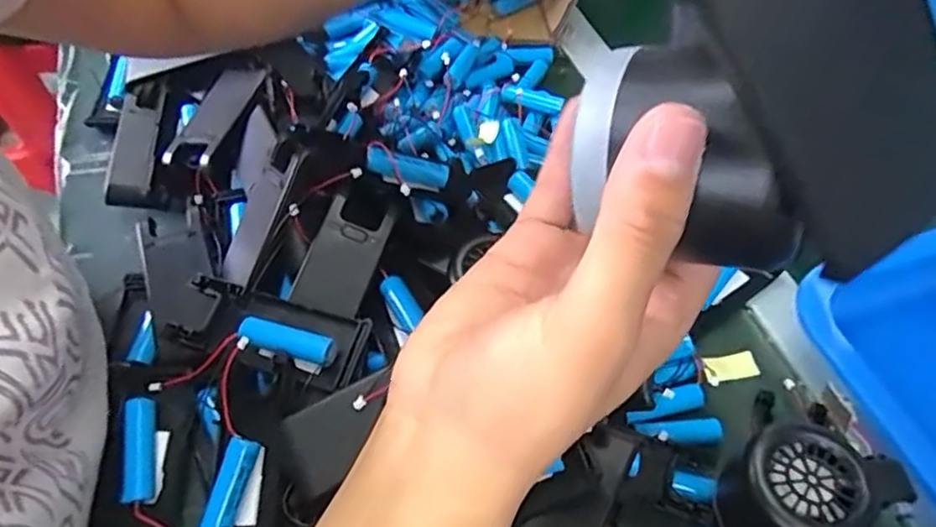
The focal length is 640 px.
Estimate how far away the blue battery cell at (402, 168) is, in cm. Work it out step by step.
Edges: (366, 160), (447, 181)
True span: about 4.9 cm
Span in pixels = sqrt((447 - 366)^2 + (181 - 160)^2) = 84 px
Depth = focal length * true span / span in pixels = 640 * 4.9 / 84 = 37.3 cm
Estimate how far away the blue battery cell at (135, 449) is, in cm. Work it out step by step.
Edges: (139, 396), (137, 502)
True span: about 5.2 cm
Span in pixels = sqrt((139 - 137)^2 + (502 - 396)^2) = 106 px
Depth = focal length * true span / span in pixels = 640 * 5.2 / 106 = 31.4 cm
